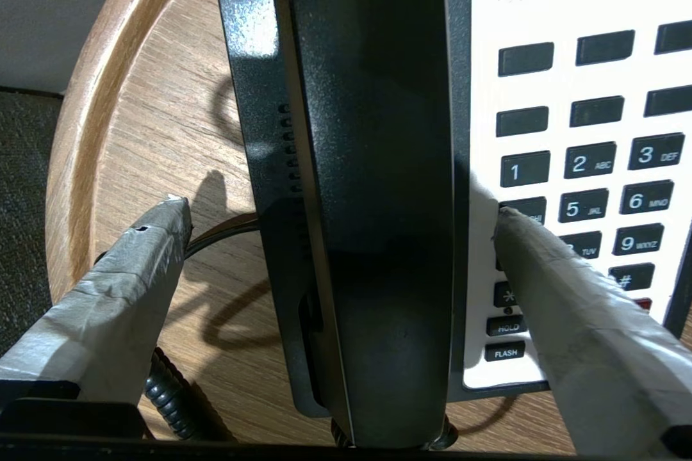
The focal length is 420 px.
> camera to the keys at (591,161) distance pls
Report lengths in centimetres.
13 cm
